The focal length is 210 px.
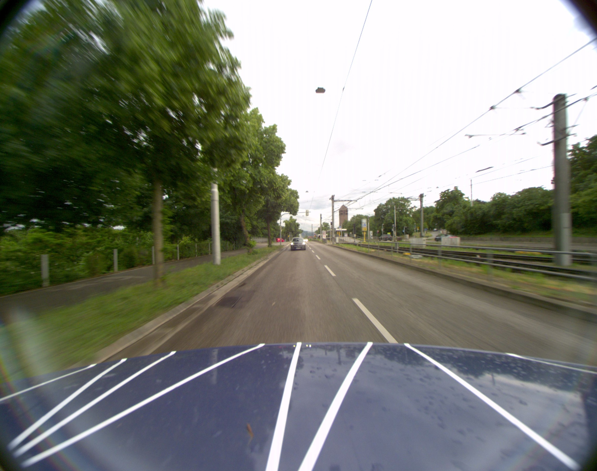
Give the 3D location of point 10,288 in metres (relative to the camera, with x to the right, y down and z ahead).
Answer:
(-8.47, 1.47, 6.15)

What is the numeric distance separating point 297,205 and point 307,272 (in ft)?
55.0

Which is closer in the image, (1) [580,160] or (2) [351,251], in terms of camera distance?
(2) [351,251]

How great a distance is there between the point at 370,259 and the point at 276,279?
780 centimetres

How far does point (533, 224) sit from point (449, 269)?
3092 centimetres

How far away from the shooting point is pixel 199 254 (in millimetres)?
17768

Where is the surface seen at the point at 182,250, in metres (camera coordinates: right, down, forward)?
(-8.52, 0.89, 15.27)

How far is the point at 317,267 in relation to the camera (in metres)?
11.2

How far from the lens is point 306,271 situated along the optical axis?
10112mm

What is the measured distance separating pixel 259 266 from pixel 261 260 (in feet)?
6.03

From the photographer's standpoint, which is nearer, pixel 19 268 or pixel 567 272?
pixel 567 272

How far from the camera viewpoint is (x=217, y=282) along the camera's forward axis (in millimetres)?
6771

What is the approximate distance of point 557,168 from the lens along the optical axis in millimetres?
9102

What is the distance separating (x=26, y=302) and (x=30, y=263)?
15905mm

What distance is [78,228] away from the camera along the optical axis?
8.37 meters

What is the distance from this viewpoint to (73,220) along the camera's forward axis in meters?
7.92

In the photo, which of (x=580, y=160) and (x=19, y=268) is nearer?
(x=19, y=268)

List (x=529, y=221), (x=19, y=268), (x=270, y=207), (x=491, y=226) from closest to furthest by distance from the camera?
(x=19, y=268), (x=270, y=207), (x=529, y=221), (x=491, y=226)

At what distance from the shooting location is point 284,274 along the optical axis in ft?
30.6

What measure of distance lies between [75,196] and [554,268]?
1854cm

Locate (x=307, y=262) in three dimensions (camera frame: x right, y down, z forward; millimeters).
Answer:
(513, 1584, 13746)

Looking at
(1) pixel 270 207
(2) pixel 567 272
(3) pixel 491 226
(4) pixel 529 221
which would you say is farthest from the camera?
(3) pixel 491 226

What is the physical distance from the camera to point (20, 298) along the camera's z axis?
6037 millimetres
